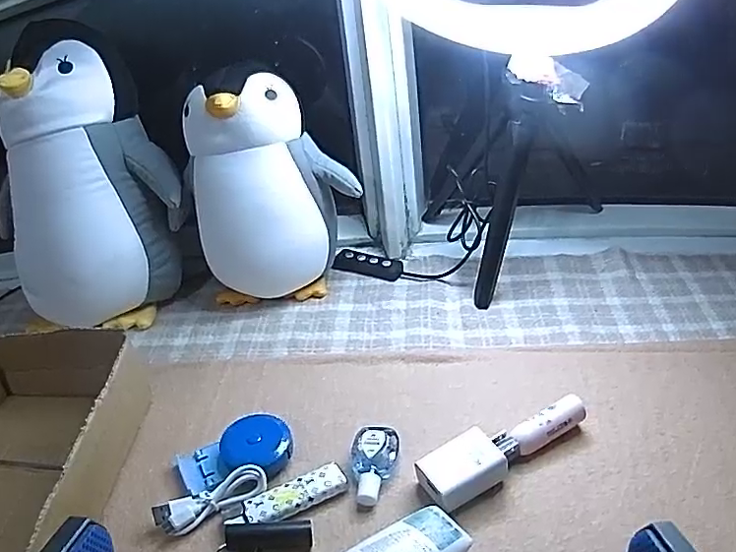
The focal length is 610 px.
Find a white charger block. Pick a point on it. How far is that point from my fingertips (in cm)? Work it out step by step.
Where the fingertips would meet: at (372, 515), depth ≈ 12.9 cm
White charger block: at (460, 470), depth ≈ 35.6 cm
Forward = object depth − fingertip depth = 35.6 − 12.9 = 22.7 cm
Right of the fingertips ≈ 5.4 cm
Down from the fingertips ≈ 3.7 cm
Total distance = √(forward² + right² + down²) = √(22.7² + 5.4² + 3.7²) = 23.6 cm
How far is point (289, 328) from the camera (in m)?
0.529
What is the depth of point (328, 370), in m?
0.476
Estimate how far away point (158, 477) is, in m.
0.403
